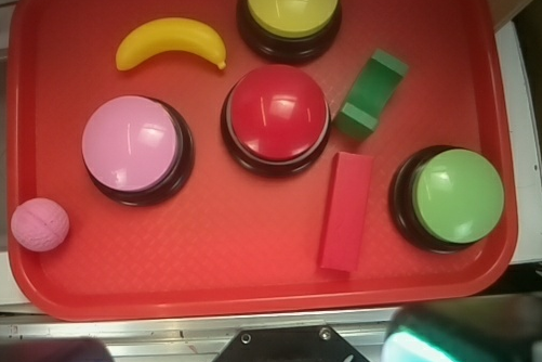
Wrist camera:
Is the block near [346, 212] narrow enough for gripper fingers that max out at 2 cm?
No
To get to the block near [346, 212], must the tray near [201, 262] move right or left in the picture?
Right
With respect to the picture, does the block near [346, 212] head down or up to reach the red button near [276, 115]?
Up
